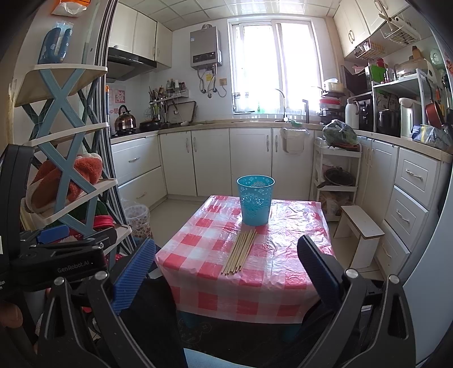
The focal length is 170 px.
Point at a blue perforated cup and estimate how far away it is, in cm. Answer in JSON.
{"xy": [255, 199], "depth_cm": 57.0}
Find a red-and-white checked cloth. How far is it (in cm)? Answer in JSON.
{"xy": [283, 272], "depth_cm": 39.3}
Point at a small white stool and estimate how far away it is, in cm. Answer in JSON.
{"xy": [361, 226], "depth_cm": 76.2}
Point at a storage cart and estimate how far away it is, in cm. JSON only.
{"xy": [336, 188], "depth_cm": 114.2}
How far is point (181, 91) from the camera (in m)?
1.837
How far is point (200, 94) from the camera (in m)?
1.884
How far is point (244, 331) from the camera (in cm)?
56.0
